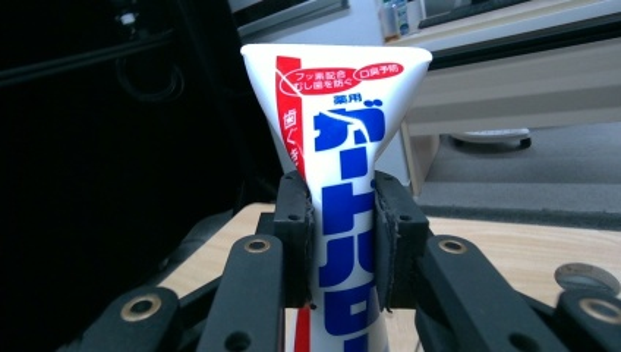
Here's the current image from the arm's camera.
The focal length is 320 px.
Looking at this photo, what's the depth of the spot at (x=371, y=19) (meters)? Its depth is about 1.360 m.
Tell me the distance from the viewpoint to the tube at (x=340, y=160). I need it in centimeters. I'd say 8.8 cm.
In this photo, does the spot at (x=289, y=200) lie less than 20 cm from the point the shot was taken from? Yes.
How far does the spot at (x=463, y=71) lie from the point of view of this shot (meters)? Approximately 1.202 m.
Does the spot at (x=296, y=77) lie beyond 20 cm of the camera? No.
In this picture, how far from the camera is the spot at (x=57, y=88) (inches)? Estimated at 41.9 in.
